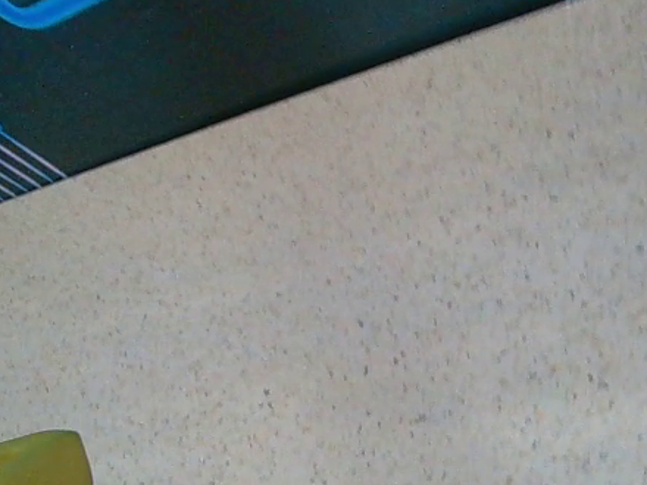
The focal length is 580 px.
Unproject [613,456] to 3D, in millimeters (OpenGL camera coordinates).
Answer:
(145, -107, -275)

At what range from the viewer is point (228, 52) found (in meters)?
0.47

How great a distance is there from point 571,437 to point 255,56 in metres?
0.36

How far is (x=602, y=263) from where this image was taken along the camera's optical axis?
318 millimetres

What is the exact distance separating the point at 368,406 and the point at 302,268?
0.376 ft

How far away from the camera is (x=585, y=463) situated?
27.9 centimetres

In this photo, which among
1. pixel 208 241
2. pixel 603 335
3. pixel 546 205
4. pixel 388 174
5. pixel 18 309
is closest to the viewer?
pixel 603 335

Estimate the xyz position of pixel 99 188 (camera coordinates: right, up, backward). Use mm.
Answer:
(-216, 52, -572)

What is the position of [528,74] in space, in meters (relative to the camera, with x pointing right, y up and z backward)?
(0.146, 0.120, -0.399)

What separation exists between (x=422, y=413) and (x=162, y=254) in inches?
10.44

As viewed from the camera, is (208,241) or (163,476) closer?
(163,476)

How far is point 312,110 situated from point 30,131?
271mm

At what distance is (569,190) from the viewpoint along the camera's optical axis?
1.139 ft

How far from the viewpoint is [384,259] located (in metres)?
0.39

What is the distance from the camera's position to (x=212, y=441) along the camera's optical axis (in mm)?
388

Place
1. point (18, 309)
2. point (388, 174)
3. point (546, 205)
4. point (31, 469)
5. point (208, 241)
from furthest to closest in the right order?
point (18, 309), point (208, 241), point (388, 174), point (546, 205), point (31, 469)

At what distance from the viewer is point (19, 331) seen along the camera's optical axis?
0.53m

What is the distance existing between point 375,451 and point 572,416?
0.369 ft

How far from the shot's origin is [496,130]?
0.39m

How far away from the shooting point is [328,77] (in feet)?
1.62

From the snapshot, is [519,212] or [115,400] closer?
[519,212]

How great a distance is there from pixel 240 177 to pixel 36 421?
255mm
